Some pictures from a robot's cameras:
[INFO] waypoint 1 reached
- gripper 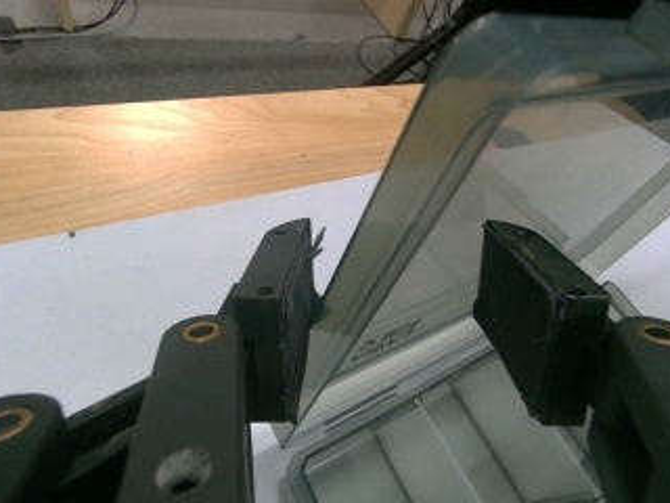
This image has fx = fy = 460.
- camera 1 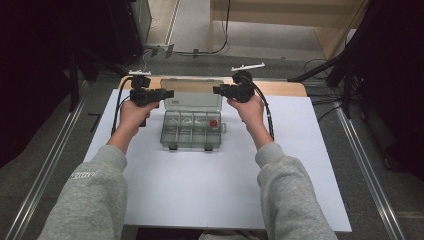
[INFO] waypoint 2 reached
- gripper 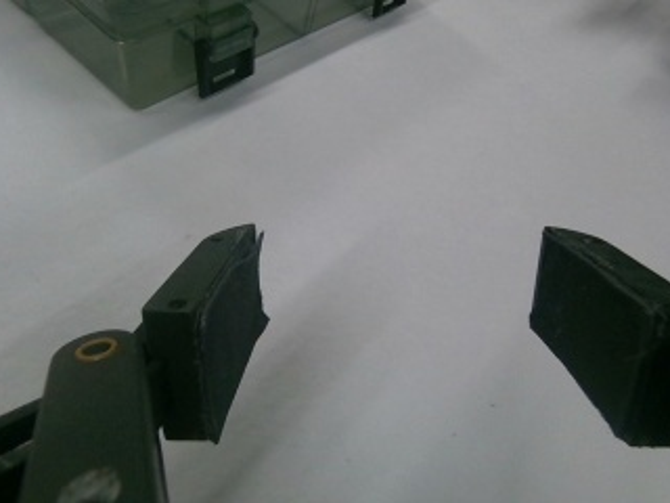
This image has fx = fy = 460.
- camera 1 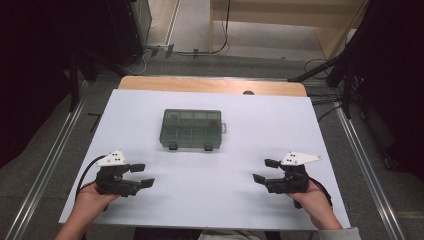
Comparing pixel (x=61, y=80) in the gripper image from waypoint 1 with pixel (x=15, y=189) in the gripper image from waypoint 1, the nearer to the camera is pixel (x=15, y=189) in the gripper image from waypoint 1.
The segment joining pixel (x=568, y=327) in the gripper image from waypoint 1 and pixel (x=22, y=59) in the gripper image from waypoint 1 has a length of 142.9 cm.
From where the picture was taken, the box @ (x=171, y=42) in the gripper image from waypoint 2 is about 16.3 cm away.
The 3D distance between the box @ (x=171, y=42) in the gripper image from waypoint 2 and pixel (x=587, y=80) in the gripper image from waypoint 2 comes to 24.4 cm.
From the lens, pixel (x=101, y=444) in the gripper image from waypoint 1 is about 6.5 cm away.
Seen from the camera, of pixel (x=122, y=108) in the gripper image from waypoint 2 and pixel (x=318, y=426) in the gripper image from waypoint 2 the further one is pixel (x=122, y=108) in the gripper image from waypoint 2.
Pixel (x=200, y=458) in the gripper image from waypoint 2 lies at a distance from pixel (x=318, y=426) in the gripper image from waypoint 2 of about 3.4 cm.
